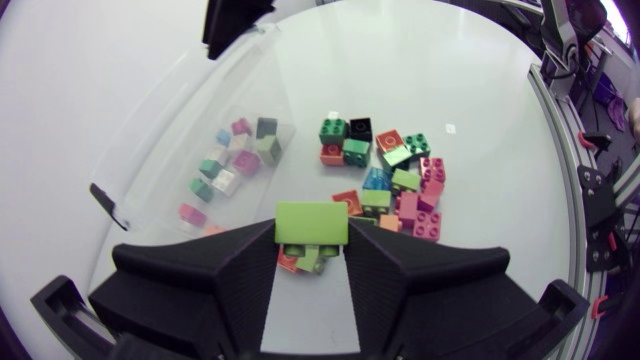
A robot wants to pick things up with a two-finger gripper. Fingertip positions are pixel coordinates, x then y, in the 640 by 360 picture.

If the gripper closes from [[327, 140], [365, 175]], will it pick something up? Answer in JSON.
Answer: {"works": false, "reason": "finger_hits_object"}

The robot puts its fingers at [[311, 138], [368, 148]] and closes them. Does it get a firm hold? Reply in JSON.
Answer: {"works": false, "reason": "blocked"}

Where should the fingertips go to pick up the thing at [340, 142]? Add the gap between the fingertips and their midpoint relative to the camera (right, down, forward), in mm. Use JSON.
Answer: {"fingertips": [[315, 146], [377, 156]], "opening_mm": 90, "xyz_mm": [48, -17, 306]}

